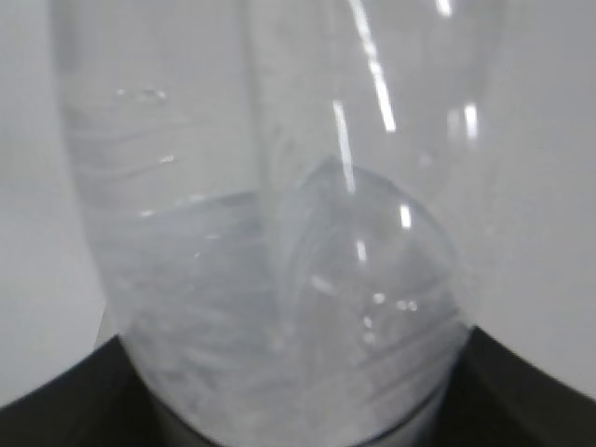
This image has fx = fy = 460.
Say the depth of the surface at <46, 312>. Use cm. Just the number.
40.7

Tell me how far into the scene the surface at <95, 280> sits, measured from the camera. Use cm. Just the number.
47.9

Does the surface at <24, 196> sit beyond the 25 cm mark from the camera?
yes

